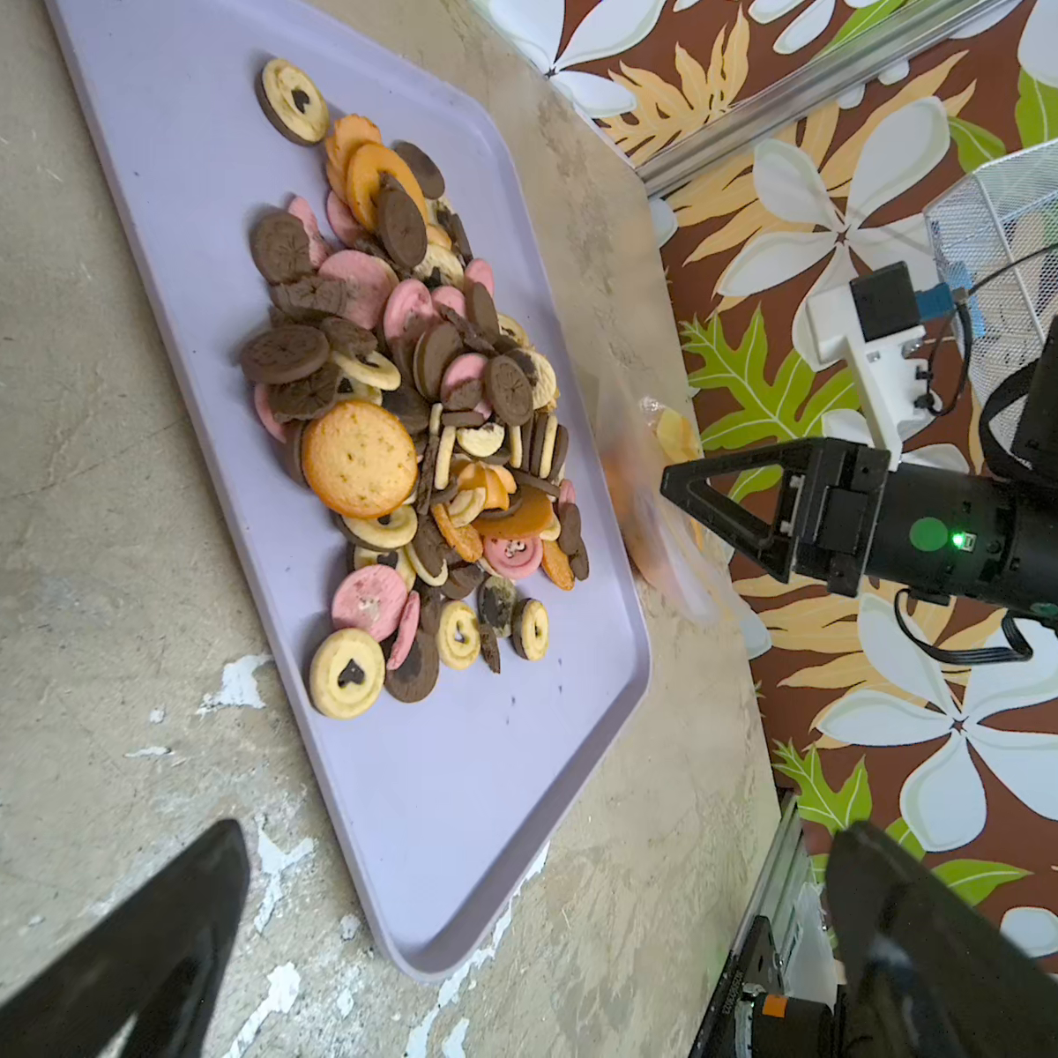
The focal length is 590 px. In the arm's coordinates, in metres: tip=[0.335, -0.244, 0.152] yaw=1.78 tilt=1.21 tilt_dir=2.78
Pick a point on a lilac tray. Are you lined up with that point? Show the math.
Lilac tray: pixel (451, 780)
Spot straight below the gripper: (143, 845)
Gap right in the picture ~ 0.120 m
Gap up in the picture ~ 0.021 m
Picture right, in the arm's axes = (cos(yaw), sin(yaw)) = (cos(1.78), sin(1.78)) = (-0.208, 0.978)
Picture up, in the arm's axes = (-sin(yaw), cos(yaw)) = (-0.978, -0.208)
Move = gap right * picture right + gap up * picture up = 0.120 * (-0.208, 0.978) + 0.021 * (-0.978, -0.208) = (-0.045, 0.113) m
Goal = tip + move = (0.335, -0.244) + (-0.045, 0.113) = (0.290, -0.131) m
Length of the move = sqrt((-0.045)**2 + 0.113**2) = 0.122 m
Lined up (within 0.02 m)? 0.122 >= 0.02, so no
